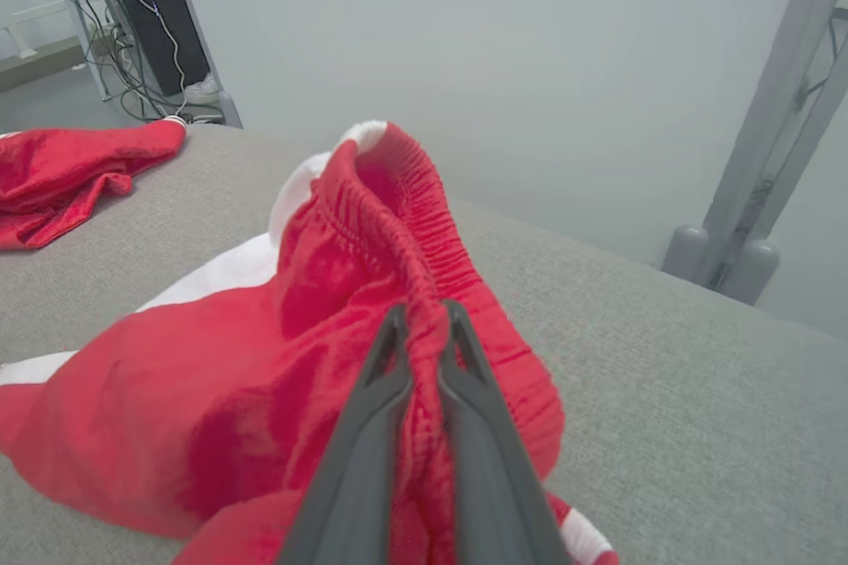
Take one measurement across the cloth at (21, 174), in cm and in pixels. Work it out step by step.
Real span ≈ 9.8 cm
Endpoints: (14, 134), (36, 248)
Span in the image = √((36 - 14)² + (248 - 134)²) = 116 px
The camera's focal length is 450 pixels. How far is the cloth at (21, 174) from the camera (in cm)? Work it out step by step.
Depth = focal length · real span / span in the image = 450 · 9.8 / 116 = 38.0 cm
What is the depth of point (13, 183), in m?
0.364
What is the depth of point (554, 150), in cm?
58.3
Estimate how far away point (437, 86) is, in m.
0.641
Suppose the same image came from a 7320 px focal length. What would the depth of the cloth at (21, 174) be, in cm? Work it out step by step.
Depth = focal length · real span / span in the image = 7320 · 9.8 / 116 = 618.4 cm
